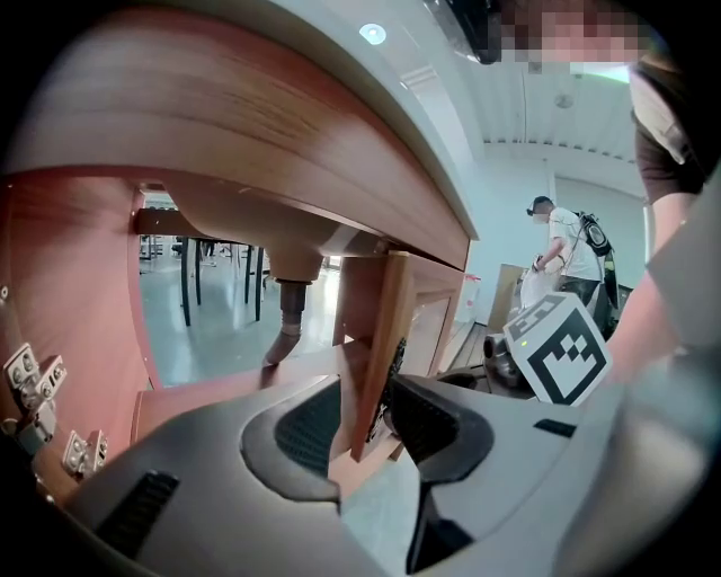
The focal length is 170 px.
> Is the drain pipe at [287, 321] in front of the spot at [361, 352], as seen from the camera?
Yes
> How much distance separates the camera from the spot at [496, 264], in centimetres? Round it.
Approximately 207 cm.
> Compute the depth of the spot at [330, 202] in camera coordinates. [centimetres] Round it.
The camera is 7 cm from the spot at [330, 202].
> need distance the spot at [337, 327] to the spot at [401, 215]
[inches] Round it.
They're about 22 in apart.
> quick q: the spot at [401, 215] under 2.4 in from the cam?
No
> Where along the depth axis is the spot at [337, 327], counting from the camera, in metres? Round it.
Depth: 0.63 m.
